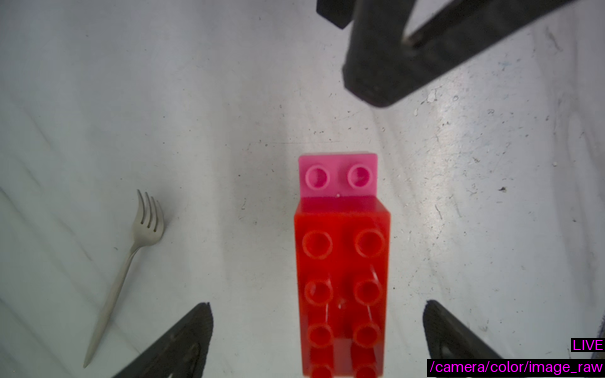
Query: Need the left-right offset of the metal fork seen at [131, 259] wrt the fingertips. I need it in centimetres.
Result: 16 centimetres to the left.
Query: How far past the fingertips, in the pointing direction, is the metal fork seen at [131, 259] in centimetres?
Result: Approx. 8 centimetres.
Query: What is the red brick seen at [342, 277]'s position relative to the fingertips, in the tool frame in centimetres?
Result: 1 centimetre to the right, then 3 centimetres up, then 1 centimetre back.
